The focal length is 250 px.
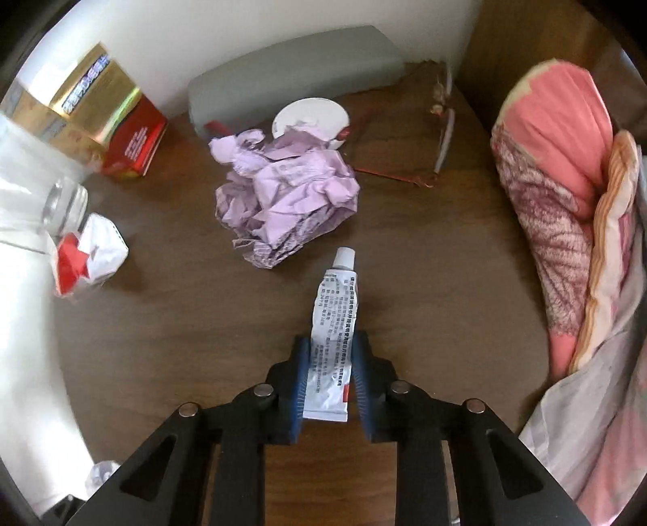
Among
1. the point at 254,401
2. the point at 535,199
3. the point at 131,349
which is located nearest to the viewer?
the point at 254,401

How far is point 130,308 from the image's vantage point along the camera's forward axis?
14.4 cm

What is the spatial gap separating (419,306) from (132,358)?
0.656ft

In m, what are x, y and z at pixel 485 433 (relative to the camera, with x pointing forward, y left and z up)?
(0.051, -0.046, -0.046)

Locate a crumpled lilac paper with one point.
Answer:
(283, 194)

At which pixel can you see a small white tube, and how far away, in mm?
[332,332], 118 mm

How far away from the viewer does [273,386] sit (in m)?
0.08

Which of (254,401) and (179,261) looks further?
(179,261)

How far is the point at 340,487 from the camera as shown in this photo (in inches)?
4.57

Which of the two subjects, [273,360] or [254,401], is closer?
[254,401]

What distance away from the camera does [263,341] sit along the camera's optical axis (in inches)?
5.28

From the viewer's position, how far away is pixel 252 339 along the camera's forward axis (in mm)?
135

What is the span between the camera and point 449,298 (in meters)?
0.13

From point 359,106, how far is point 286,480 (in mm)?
260

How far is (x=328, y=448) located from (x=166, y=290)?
14.3 centimetres

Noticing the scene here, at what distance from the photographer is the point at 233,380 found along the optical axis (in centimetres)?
13.2

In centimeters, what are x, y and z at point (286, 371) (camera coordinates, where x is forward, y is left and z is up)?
(9.3, 1.5, -3.8)

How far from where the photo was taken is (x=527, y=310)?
12.1 centimetres

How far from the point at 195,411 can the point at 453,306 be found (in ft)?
0.43
